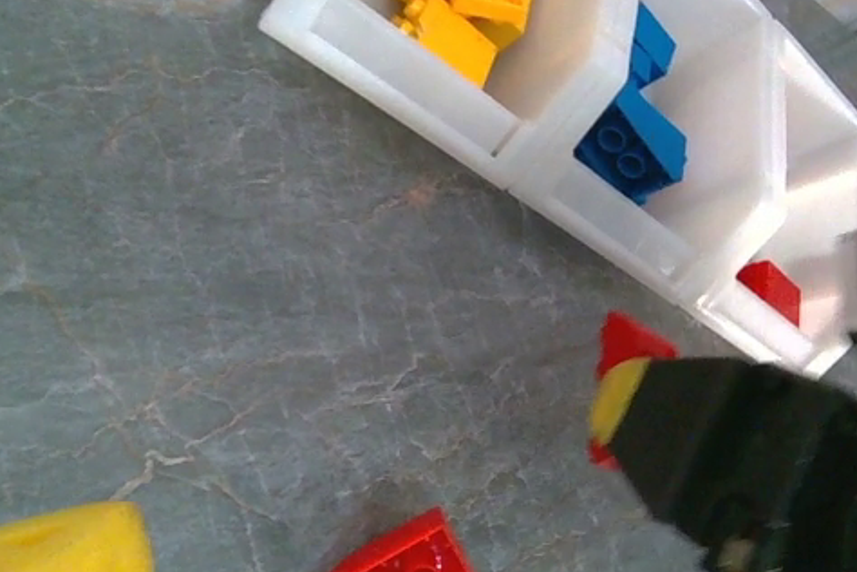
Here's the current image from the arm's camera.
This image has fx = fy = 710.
the white tray located at (387, 57) vert. offset from the gripper's centerline, wrist cam = 28 millimeters up.
lateral gap from the gripper to the white tray located at (387, 57) = 41 millimeters left.
TCP to the red bricks located at (772, 290) along tool axis = 307 millimeters.
